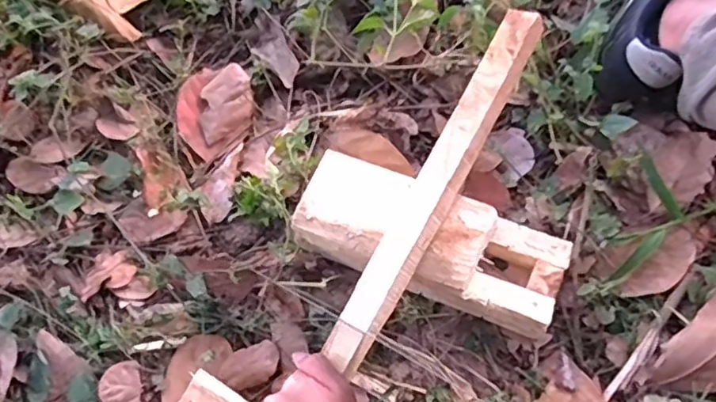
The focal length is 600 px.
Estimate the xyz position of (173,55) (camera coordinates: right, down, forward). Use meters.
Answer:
(-0.231, -0.182, 0.746)

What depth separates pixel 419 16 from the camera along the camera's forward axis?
64.8 centimetres

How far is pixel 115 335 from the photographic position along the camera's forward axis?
0.598 metres

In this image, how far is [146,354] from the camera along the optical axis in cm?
59.8

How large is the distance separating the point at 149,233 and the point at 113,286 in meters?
0.071

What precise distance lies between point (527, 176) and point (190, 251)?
1.243ft

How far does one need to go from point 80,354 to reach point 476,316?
39.4cm

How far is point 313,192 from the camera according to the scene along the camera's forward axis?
60.0 centimetres

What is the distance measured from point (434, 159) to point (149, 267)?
0.316 metres

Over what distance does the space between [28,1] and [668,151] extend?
74.9 centimetres

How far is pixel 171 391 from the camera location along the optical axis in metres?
0.589

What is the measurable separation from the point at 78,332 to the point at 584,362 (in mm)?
501

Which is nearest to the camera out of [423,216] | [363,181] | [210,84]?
[423,216]

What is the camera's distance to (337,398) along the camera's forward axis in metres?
0.499

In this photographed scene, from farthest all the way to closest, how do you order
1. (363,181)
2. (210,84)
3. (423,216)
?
(210,84) → (363,181) → (423,216)

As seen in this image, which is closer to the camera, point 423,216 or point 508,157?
point 423,216

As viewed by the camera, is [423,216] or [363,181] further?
[363,181]

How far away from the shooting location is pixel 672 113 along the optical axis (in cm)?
65.9

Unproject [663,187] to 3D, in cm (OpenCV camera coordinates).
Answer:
(30.2, -1.3, 59.1)

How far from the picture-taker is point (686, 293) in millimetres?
580

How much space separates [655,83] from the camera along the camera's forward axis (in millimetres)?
632

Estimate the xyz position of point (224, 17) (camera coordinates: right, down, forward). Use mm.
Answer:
(-177, -243, 793)
